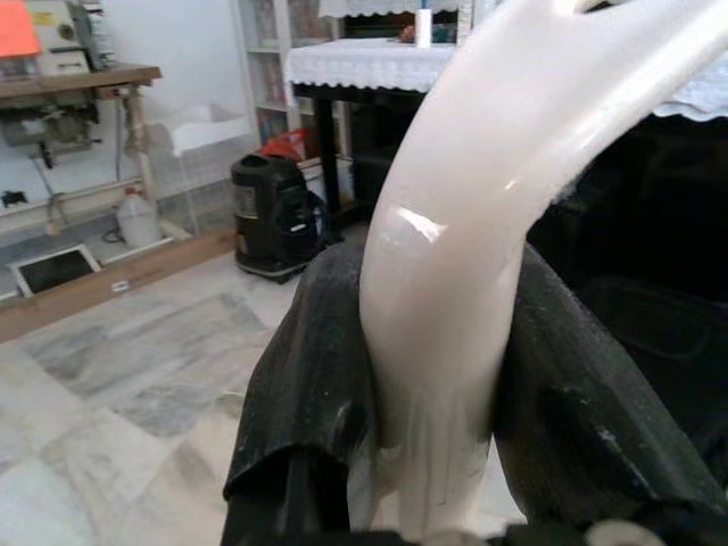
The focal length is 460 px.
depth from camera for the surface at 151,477 0.973 m
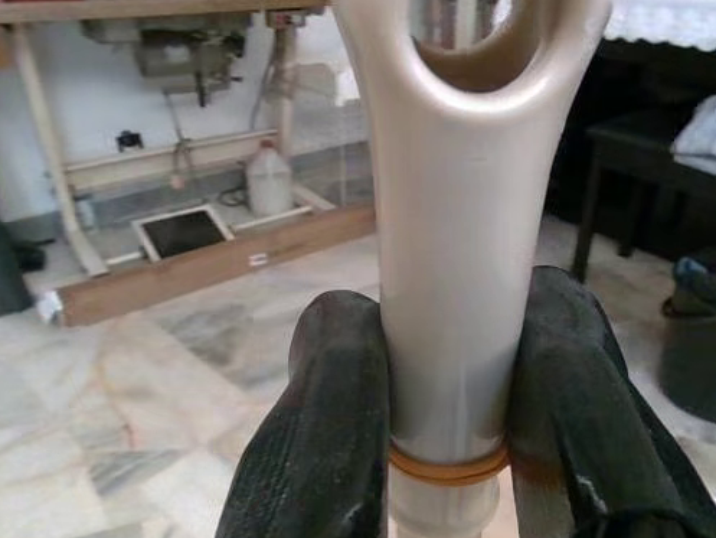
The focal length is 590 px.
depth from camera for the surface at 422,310 0.076 m
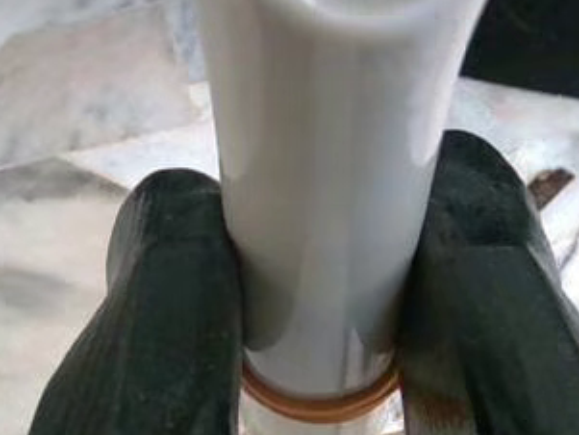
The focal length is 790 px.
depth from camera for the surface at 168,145 1.117 m
